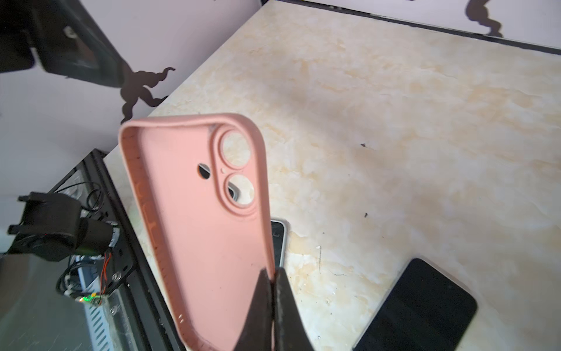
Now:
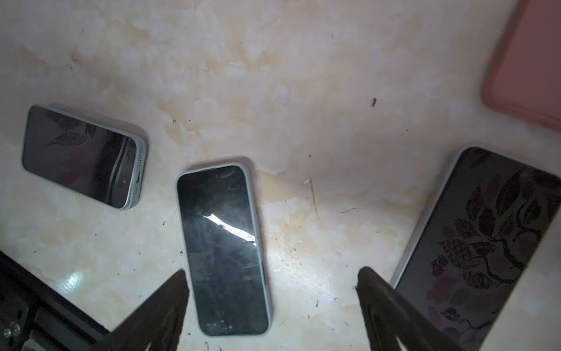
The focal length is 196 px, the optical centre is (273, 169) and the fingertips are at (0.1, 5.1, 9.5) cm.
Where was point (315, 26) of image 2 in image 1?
[341, 168]
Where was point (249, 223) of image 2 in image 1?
[278, 260]
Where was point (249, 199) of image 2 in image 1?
[283, 246]
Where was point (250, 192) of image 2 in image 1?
[284, 242]
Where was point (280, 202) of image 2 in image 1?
[299, 255]
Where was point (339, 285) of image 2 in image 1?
[323, 327]
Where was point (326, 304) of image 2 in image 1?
[311, 338]
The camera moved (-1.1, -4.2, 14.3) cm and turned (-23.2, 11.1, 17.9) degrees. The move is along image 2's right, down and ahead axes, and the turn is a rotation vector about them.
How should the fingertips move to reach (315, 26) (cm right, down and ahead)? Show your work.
Same point in image 1: (341, 168)
Lens distortion: small, but non-square pixels can throw off triangulation
Depth by eye ~ 17.4 cm
Right of the camera ~ 3.7 cm
Down from the camera ~ -11.8 cm
Offset = (right, down, depth) - fingertips = (3.7, -11.8, 17.4) - (0.1, 5.1, 9.5) = (3.6, -16.9, 7.9) cm
Would closing now pinch that exact spot? no
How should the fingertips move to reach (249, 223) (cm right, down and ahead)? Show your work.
Same point in image 1: (278, 260)
Lens distortion: small, but non-square pixels can throw off triangulation
Depth by eye ~ 17.9 cm
Right of the camera ~ -2.2 cm
Down from the camera ~ 4.6 cm
Offset = (right, down, depth) - fingertips = (-2.2, 4.6, 17.9) - (0.1, 5.1, 9.5) = (-2.3, -0.5, 8.4) cm
Would closing now pinch that exact spot? no
